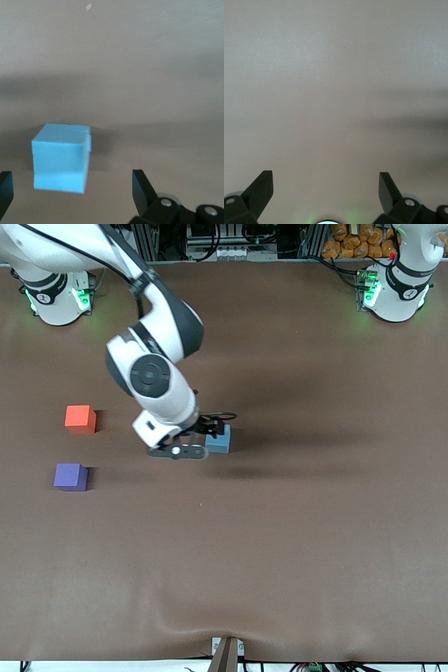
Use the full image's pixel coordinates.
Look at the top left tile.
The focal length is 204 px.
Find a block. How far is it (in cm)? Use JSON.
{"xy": [60, 158], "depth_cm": 21.5}
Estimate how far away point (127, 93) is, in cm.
25.7
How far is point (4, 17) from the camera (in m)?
0.247
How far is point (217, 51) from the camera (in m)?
0.235
